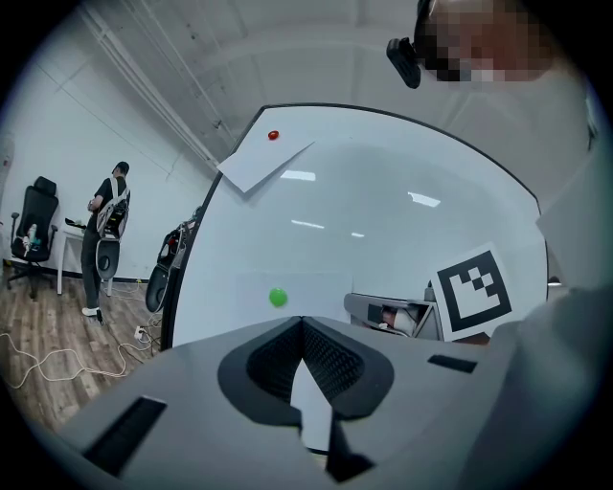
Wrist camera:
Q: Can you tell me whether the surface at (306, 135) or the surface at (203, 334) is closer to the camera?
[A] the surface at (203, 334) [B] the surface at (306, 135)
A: A
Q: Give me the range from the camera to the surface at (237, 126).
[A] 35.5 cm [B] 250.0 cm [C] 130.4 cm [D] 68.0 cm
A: B
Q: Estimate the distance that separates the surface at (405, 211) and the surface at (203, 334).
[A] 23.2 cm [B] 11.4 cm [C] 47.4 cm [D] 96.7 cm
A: C
